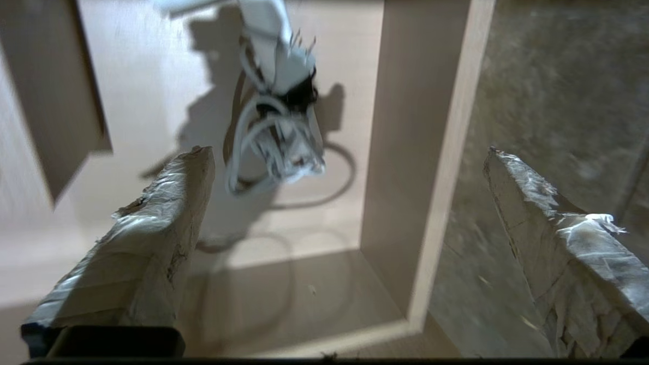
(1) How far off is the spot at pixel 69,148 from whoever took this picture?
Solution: 9 inches.
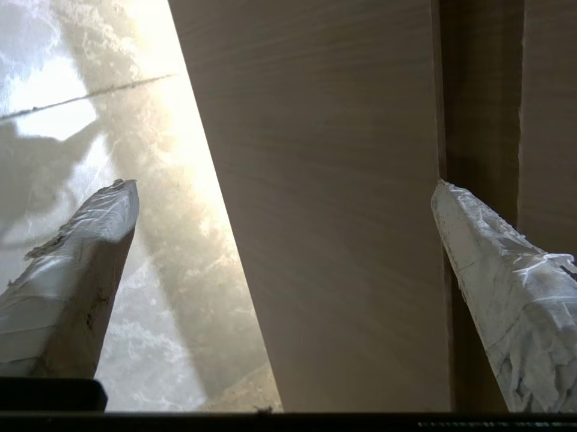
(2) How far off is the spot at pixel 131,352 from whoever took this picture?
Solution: 23 inches.
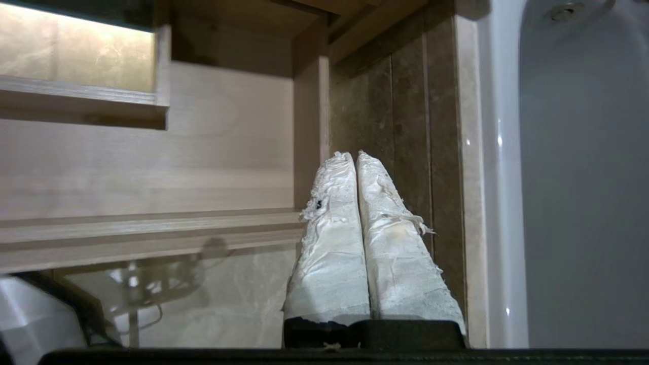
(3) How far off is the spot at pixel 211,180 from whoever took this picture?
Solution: 24 inches.
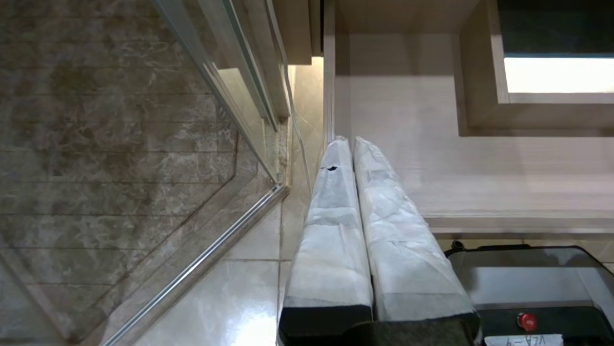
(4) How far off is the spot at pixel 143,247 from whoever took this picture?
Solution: 33 inches.
